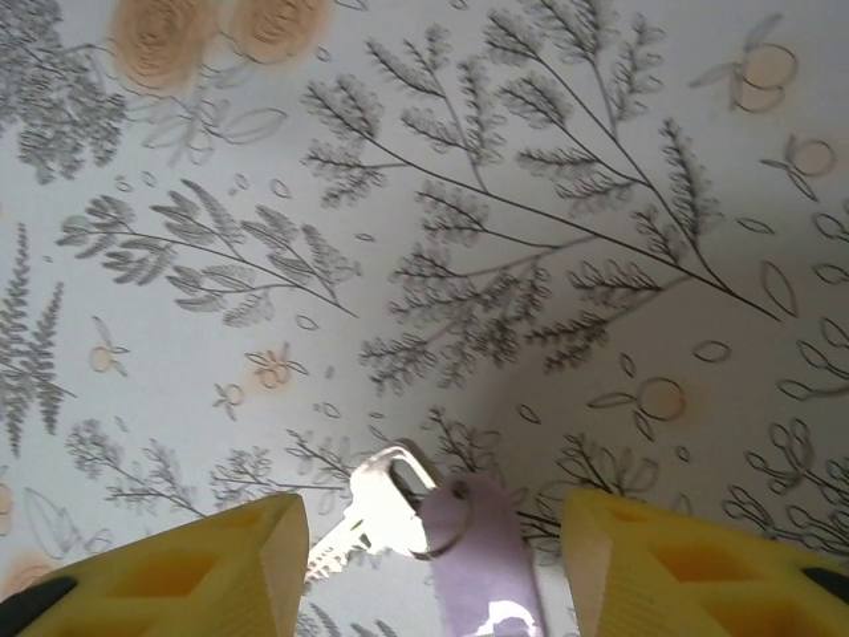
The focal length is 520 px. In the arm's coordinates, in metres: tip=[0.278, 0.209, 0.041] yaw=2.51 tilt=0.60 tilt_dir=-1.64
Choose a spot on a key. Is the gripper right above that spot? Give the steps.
Key: pixel (377, 506)
Where the gripper would land: (476, 478)
Error right in the picture ≈ -0.025 m
Error up in the picture ≈ -0.008 m
Picture right, in the arm's axes = (cos(yaw), sin(yaw)) = (cos(2.51), sin(2.51)) = (-0.807, 0.590)
Picture up, in the arm's axes = (-sin(yaw), cos(yaw)) = (-0.590, -0.807)
Move = error right × picture right + error up × picture up = -0.025 × (-0.807, 0.590) + (-0.008) × (-0.590, -0.807) = (0.025, -0.008) m
Goal = tip + move = (0.278, 0.209) + (0.025, -0.008) = (0.303, 0.201) m
Length of the move = √(0.025² + (-0.008)²) = 0.026 m
Lined up (within 0.02 m)? 0.026 ≥ 0.02, so no
